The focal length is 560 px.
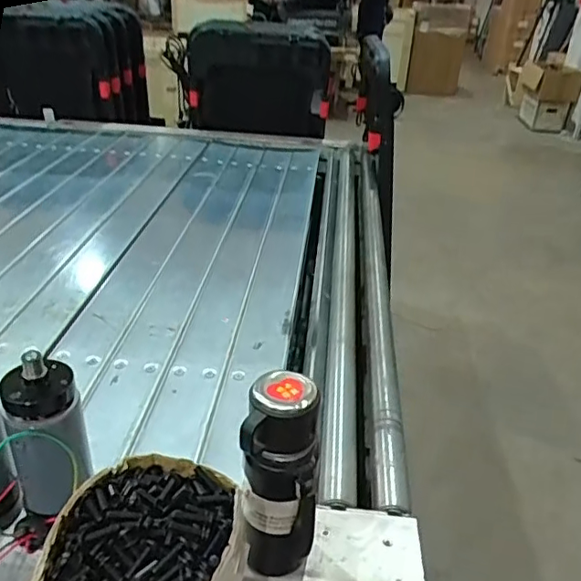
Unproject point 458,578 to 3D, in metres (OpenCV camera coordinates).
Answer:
(0.412, 0.708, 1.378)

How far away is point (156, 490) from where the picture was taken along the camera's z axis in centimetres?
48.1

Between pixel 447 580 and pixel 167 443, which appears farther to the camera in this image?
pixel 447 580

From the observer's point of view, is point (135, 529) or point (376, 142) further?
point (376, 142)

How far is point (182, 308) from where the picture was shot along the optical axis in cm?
102.5

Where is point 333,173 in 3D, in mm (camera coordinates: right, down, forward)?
(135, -366, 1749)

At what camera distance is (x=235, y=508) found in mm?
475

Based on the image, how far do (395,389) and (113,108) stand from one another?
5.043 feet

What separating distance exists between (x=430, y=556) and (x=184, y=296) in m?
0.93

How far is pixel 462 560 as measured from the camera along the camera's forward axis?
1.42 m

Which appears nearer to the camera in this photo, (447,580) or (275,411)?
(275,411)

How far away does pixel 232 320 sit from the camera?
1.03 metres

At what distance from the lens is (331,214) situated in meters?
1.49

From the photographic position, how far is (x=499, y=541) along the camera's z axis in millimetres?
1478

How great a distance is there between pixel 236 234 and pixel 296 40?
2.158 ft

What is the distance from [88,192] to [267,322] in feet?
2.65

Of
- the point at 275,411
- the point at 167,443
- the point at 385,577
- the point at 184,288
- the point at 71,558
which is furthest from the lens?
the point at 184,288

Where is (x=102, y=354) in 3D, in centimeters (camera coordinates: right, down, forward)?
(-30.8, 10.6, 92.0)

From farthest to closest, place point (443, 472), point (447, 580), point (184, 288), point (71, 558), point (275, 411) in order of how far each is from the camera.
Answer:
point (443, 472) > point (447, 580) > point (184, 288) > point (275, 411) > point (71, 558)

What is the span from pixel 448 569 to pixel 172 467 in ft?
3.74

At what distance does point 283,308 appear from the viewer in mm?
1076

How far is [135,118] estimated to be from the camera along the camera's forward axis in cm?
204.4

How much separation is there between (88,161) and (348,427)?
1231mm
